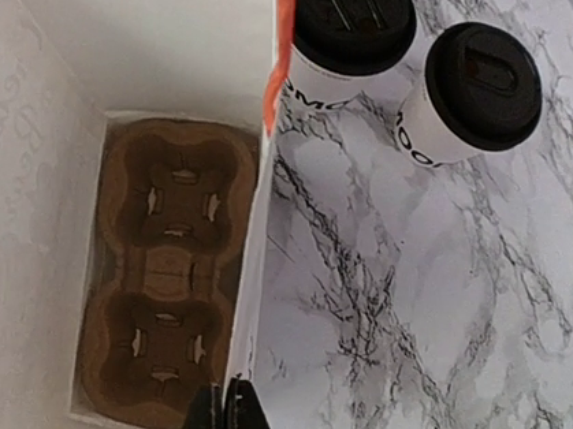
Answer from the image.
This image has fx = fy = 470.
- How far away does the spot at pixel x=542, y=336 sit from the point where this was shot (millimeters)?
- It's about 382 millimeters away.
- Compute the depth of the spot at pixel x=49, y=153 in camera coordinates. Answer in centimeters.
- Estimated at 26.1 centimeters.
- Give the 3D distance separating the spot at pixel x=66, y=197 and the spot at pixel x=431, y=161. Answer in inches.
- Around 10.7 inches, point to point.
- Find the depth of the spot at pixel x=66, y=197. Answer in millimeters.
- I'd say 287 millimeters.
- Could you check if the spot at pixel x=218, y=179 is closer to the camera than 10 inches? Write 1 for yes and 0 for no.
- 0
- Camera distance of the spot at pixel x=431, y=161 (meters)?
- About 0.360 meters from the camera.
